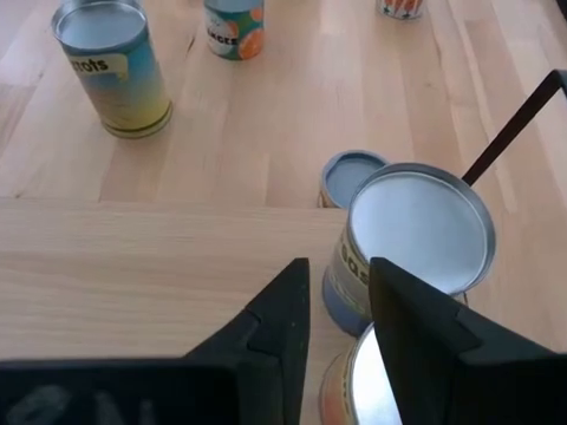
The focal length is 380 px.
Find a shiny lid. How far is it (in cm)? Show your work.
Location: (93, 24)
Edge pixels: (52, 25), (144, 25)
Size in pixels = 144 - 52 = 92 px
Real size: about 6.5 cm
Depth = focal length * real size / size in pixels = 380 * 6.5 / 92 = 26.8 cm
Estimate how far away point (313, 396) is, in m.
0.220
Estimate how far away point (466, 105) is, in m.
0.414
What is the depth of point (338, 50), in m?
0.440
